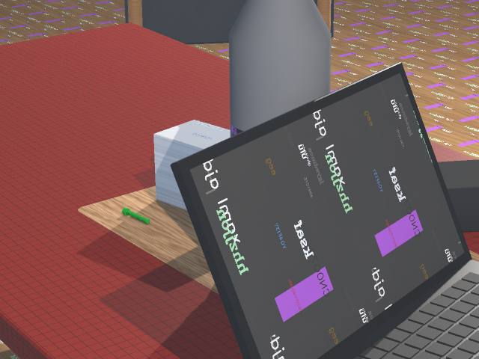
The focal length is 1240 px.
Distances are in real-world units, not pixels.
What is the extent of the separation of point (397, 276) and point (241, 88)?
0.210 m

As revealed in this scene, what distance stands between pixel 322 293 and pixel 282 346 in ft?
0.222

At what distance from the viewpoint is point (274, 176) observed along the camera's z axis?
98.0cm

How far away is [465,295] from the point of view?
109.0cm

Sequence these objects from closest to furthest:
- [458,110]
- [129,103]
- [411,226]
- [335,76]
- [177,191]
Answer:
[411,226] → [177,191] → [129,103] → [458,110] → [335,76]

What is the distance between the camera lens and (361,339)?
3.337 feet

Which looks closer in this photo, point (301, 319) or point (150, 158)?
point (301, 319)

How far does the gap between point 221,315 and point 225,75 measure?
72.3 centimetres

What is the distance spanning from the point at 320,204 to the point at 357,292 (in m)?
0.080

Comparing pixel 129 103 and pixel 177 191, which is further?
pixel 129 103

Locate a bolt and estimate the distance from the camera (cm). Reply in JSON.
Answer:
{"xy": [135, 215], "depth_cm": 127.9}

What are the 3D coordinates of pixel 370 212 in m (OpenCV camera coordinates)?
(0.111, 0.028, 1.060)

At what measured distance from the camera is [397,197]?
3.582 ft

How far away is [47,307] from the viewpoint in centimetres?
110.4

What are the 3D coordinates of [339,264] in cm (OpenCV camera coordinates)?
(8.2, 6.9, 101.5)

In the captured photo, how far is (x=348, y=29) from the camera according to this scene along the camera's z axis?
4.948m

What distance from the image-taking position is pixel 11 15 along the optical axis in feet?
17.129

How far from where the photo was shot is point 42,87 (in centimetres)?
170.9
